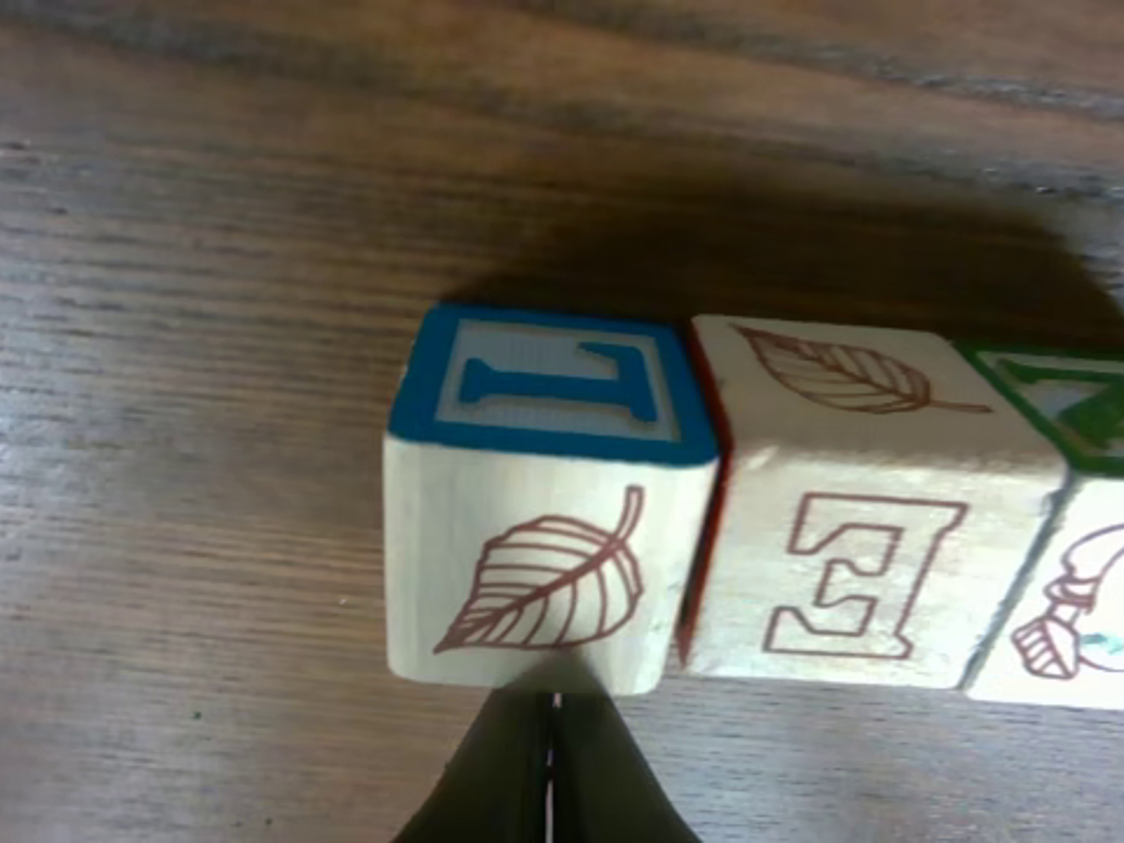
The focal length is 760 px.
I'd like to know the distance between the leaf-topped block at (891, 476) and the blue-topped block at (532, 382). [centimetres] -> ~3.4 cm
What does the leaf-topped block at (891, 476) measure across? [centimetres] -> ~3.0 cm
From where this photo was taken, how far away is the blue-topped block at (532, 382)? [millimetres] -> ~76 mm
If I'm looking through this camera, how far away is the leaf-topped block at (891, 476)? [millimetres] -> ~67 mm
